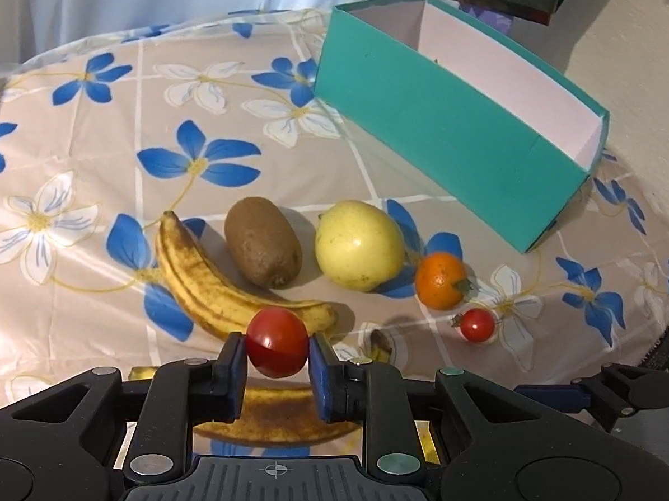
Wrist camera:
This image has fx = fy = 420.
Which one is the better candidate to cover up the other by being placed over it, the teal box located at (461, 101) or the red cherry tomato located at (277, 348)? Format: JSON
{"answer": "the teal box"}

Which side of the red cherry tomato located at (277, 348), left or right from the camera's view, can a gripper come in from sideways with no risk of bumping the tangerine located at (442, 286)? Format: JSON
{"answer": "left"}

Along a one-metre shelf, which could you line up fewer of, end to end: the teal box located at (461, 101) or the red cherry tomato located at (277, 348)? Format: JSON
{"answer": "the teal box"}

